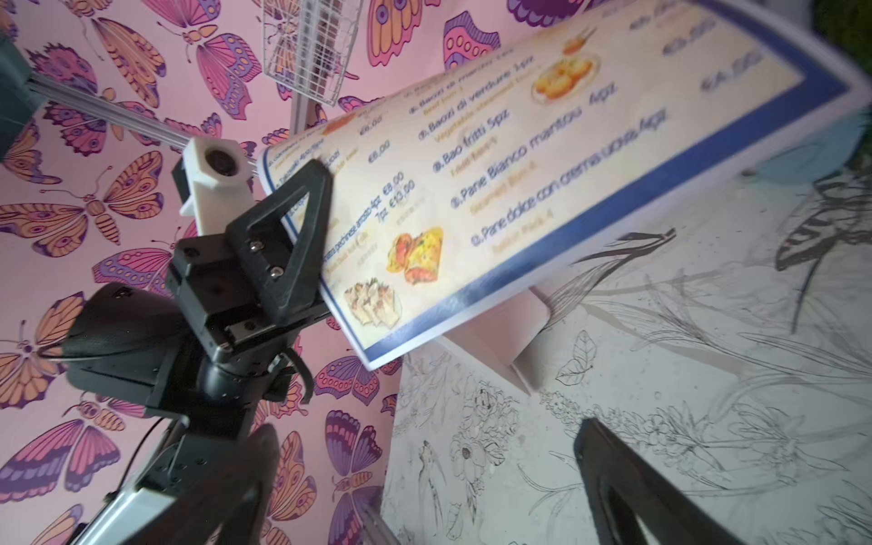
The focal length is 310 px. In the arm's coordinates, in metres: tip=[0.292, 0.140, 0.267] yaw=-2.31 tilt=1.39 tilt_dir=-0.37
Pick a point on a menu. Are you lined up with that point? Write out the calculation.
Menu: at (510, 157)
Where the gripper would land, going straight down: (811, 496)
Error right in the picture ≈ 0.044 m (measured in the arm's xy plane; from this camera angle, the point appears left of the landing spot)
Error up in the picture ≈ 0.097 m
Picture right, in the arm's axes = (cos(yaw), sin(yaw)) = (cos(-2.31), sin(-2.31)) = (-0.674, -0.739)
Picture up, in the arm's axes = (-sin(yaw), cos(yaw)) = (0.739, -0.674)
Move = error right · picture right + error up · picture up = 0.044 · (-0.674, -0.739) + 0.097 · (0.739, -0.674) = (0.042, -0.098) m
Goal = tip + move = (0.292, 0.140) + (0.042, -0.098) = (0.334, 0.042) m
Distance to move = √(0.042² + (-0.098)²) = 0.107 m
Lined up (within 0.02 m)? 0.107 ≥ 0.02, so no
